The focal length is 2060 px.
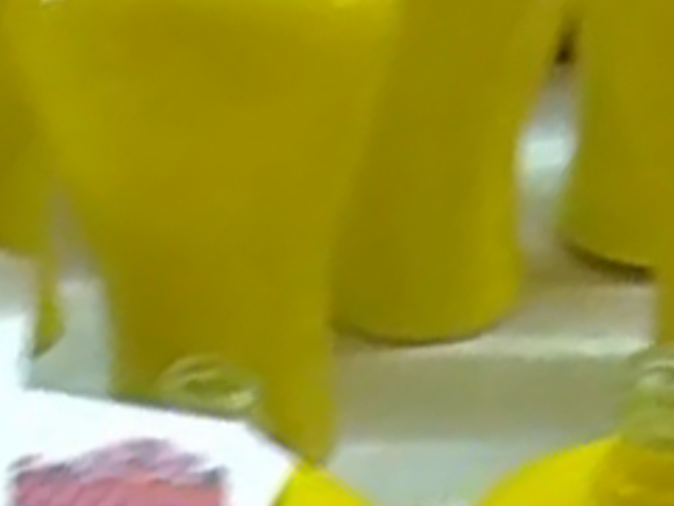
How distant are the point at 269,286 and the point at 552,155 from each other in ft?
0.757

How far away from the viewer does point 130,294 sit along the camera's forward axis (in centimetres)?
58.9

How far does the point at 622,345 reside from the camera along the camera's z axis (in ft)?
2.207

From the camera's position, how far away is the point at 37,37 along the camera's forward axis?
54.6 centimetres

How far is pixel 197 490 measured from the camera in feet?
1.438

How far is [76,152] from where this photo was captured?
563 millimetres

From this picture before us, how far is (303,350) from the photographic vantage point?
1.994 ft

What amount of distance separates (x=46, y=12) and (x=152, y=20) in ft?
0.094

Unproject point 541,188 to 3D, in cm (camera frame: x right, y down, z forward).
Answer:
(7.8, -2.5, 78.8)

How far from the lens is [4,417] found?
46.3cm

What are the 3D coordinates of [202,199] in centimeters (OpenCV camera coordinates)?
(-3.7, -1.5, 56.4)

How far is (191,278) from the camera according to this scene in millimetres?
579

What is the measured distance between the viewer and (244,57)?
539 mm

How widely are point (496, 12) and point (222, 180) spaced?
0.407 feet

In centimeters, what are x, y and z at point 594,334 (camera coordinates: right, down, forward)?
(8.4, 2.7, 67.8)

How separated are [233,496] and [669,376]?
0.108m
